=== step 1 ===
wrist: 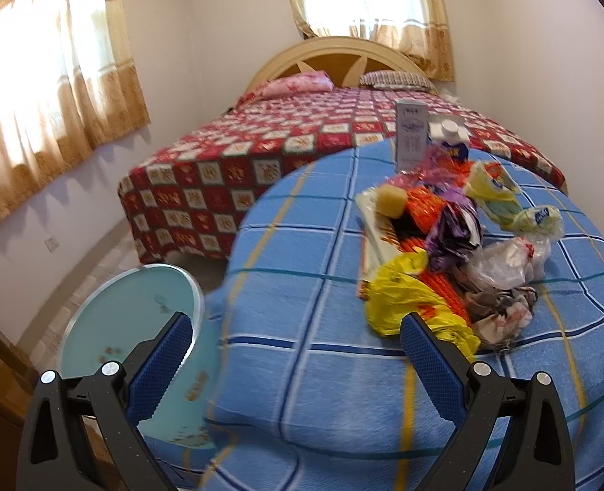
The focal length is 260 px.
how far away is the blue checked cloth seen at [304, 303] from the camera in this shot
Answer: 0.21 meters.
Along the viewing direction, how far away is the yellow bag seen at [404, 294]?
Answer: 0.16 meters.
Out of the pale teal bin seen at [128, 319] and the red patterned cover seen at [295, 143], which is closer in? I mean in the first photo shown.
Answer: The pale teal bin.
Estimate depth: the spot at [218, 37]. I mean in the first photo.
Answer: 1.99 meters.
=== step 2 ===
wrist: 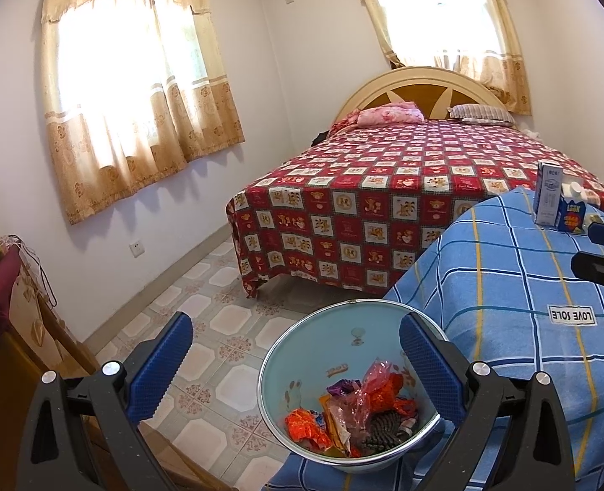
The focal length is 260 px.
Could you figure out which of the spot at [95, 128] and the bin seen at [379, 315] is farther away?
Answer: The spot at [95, 128].
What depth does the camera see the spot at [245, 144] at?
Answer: 2.19 meters.
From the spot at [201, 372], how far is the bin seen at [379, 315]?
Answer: 0.94 meters.
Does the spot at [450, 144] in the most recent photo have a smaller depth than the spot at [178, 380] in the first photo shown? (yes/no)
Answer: No.
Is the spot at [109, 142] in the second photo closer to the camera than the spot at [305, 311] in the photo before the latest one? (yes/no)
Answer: No.
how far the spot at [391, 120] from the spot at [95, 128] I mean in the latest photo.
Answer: 2.12 meters.
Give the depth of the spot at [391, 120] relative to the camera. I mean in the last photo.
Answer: 1.88 meters.
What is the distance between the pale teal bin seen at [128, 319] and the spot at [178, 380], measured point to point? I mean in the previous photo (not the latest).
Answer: 0.21 meters.
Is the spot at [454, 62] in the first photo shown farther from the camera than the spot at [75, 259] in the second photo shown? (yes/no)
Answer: Yes.
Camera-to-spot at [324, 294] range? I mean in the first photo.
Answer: 0.22 meters.
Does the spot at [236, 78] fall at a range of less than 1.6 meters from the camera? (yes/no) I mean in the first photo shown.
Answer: No.
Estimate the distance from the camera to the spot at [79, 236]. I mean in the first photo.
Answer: 1.26 meters.
